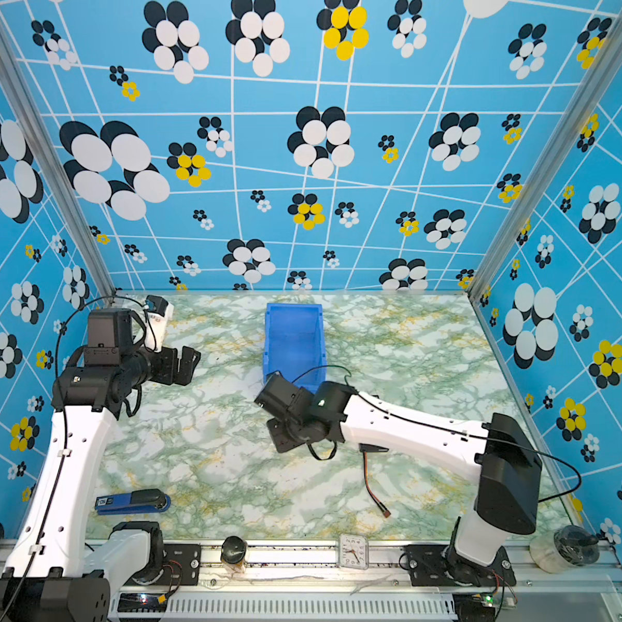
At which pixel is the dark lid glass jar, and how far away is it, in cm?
(234, 550), 68.3 cm
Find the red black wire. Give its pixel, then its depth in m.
(382, 508), 0.816 m
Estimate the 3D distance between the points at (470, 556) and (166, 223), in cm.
101.3
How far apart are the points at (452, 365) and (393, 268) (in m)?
0.34
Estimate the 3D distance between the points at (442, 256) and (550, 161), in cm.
34.2
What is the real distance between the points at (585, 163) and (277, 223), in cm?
71.6
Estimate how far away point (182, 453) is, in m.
0.90
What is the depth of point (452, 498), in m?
0.83
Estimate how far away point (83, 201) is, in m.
1.01
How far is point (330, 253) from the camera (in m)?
1.16
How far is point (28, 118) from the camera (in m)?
0.83
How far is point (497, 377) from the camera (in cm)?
103.4
